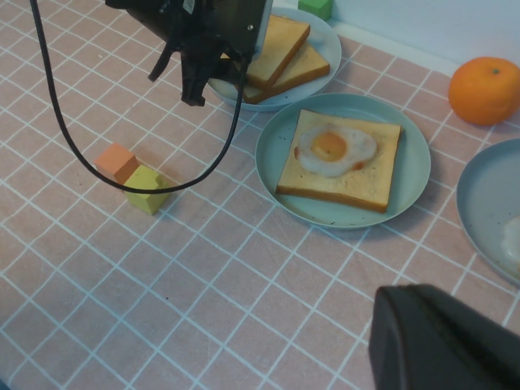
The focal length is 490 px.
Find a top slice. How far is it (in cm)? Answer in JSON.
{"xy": [288, 31], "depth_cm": 62.2}
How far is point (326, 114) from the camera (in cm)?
60.1
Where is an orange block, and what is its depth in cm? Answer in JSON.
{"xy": [115, 163], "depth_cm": 55.4}
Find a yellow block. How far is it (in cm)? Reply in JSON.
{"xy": [147, 179], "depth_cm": 53.8}
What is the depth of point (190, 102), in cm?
55.8
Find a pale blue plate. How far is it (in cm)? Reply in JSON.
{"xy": [329, 214], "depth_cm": 52.7}
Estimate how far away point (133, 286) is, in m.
0.510
